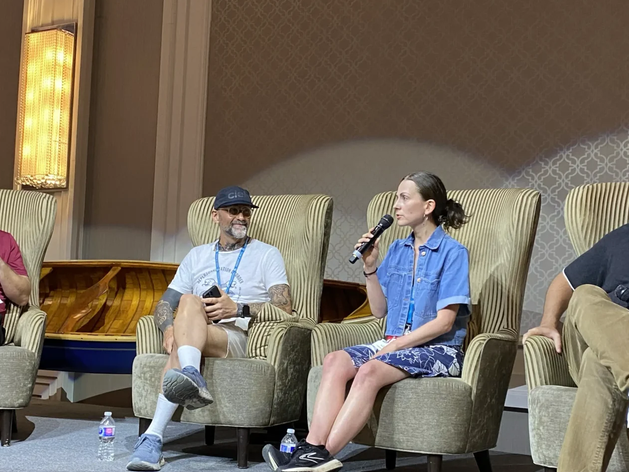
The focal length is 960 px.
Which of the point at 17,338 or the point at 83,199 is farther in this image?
the point at 83,199

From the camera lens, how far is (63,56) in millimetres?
5181

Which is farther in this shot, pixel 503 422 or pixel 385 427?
pixel 503 422

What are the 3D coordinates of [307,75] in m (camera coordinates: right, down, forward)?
(-0.03, -0.76, 4.58)

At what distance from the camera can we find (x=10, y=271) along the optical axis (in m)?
3.54

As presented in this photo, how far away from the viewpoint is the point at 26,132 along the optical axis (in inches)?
205

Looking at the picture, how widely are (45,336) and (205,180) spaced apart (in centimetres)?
132

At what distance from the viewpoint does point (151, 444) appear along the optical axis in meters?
3.01

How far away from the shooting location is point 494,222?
3.23 meters

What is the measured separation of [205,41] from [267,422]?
243cm

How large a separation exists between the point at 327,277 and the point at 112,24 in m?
1.94

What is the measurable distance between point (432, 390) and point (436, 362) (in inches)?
5.3

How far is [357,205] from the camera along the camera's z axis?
434cm

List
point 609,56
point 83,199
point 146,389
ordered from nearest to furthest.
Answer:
point 146,389 < point 609,56 < point 83,199

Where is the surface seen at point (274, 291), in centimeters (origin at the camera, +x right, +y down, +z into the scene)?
(-14, 20, 340)

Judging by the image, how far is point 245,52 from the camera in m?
4.78

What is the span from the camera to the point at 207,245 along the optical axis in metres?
3.50

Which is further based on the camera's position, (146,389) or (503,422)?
(503,422)

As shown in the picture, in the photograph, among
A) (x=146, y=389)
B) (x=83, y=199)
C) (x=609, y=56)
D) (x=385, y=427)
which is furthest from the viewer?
(x=83, y=199)

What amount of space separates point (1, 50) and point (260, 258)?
9.77 feet

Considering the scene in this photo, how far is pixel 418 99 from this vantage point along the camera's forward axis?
4.25 m

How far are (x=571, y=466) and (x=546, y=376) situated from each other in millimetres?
402

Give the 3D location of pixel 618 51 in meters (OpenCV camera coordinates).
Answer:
(1.19, -0.72, 3.81)
